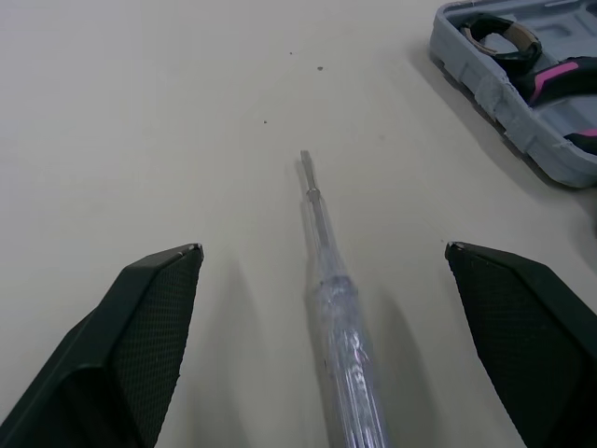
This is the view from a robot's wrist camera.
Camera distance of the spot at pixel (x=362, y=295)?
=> 124 mm
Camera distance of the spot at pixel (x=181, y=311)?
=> 86 mm
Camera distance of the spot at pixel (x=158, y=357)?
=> 72 mm
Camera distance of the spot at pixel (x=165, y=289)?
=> 76 mm
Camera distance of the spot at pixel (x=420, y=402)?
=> 106 mm
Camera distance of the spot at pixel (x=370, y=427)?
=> 104 mm
